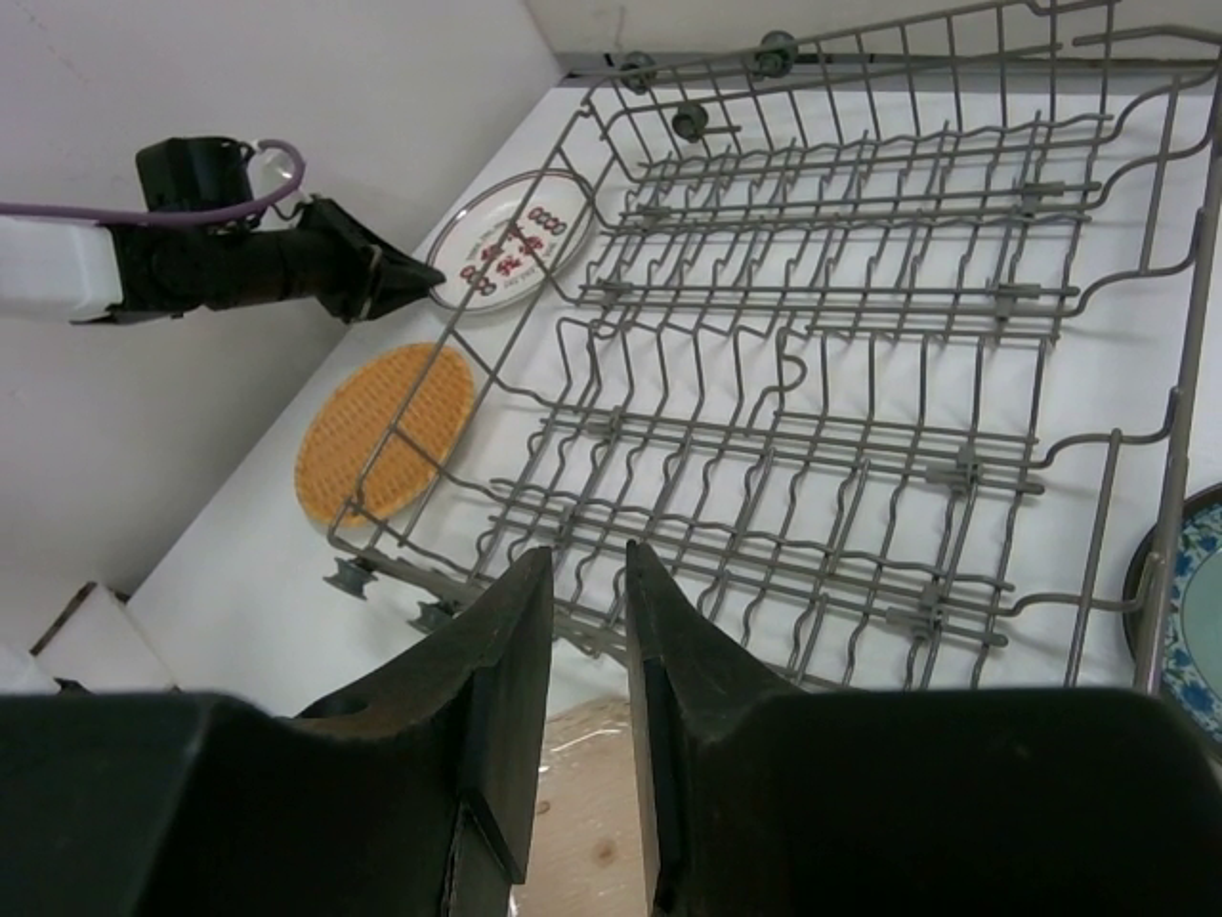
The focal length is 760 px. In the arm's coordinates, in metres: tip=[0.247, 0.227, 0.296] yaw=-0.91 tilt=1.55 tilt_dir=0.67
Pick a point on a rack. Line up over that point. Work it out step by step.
Rack: at (860, 383)
Where the gripper would land: (853, 838)
Offset right in the image ~ 0.056 m
Offset up in the image ~ 0.250 m
Image right, in the arm's axes = (cos(yaw), sin(yaw)) = (cos(-0.91), sin(-0.91)) = (0.614, -0.790)
Image up, in the arm's axes = (-sin(yaw), cos(yaw)) = (0.790, 0.614)
Move = offset right * image right + offset up * image up = 0.056 * (0.614, -0.790) + 0.250 * (0.790, 0.614) = (0.232, 0.109) m
Goal = tip + move = (0.247, 0.227) + (0.232, 0.109) = (0.479, 0.336) m
Length of the move = sqrt(0.232**2 + 0.109**2) = 0.256 m
Already lined up (within 0.02 m)? 0.256 >= 0.02, so no
